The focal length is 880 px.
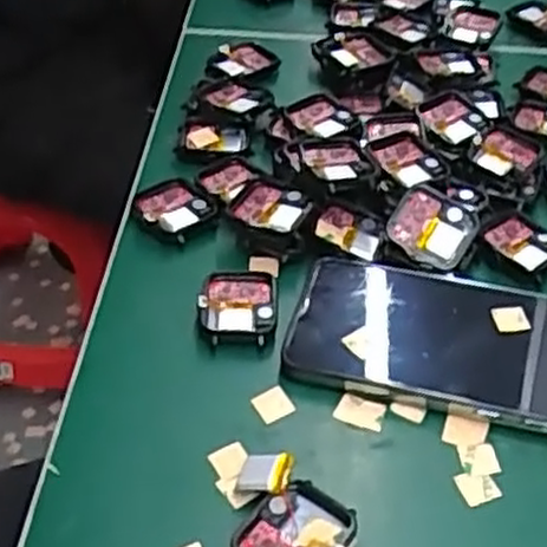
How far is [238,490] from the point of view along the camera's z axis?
0.370 metres

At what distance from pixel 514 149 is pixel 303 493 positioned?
0.263m

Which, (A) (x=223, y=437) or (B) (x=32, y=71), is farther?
(B) (x=32, y=71)

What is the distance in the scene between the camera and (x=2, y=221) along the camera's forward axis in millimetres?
1052

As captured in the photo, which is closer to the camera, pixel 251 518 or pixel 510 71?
pixel 251 518

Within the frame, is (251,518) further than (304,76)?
No

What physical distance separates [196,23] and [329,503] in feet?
1.381

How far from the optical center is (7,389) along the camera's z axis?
1.300m

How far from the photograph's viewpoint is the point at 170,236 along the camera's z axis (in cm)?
48.5

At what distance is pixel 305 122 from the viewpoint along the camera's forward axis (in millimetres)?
541

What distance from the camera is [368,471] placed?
15.08 inches

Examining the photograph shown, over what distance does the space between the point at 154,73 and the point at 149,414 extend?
55.6 cm

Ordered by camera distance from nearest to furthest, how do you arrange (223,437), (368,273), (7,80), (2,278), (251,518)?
1. (251,518)
2. (223,437)
3. (368,273)
4. (7,80)
5. (2,278)

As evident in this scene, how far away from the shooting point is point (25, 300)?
145.2 cm

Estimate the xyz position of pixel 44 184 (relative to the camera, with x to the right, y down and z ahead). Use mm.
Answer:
(-244, -95, 943)

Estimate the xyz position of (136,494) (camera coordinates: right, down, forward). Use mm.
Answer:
(-57, 92, 375)

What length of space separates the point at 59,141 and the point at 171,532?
61.6cm

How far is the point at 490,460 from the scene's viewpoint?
1.276 feet

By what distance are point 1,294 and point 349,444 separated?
115.5 centimetres

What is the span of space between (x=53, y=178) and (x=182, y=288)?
516 mm

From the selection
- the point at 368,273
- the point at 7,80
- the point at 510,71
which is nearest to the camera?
the point at 368,273

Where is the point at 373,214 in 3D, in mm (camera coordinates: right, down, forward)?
(55, -33, 486)

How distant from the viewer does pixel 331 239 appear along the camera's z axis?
0.469 metres
